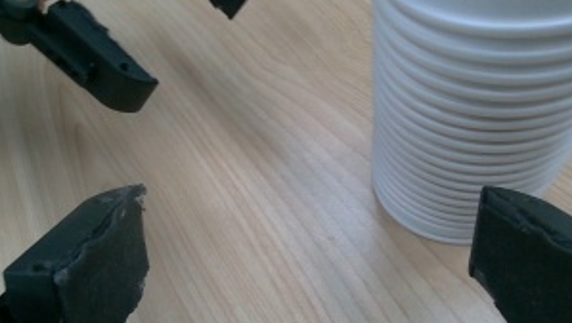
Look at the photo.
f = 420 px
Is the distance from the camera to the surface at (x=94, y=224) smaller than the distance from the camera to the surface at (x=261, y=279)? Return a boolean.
true
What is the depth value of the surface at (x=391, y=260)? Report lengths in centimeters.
17.5 cm
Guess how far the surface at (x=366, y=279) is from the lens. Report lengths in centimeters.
17.2 cm
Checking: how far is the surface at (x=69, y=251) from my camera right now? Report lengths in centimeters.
6.8 cm
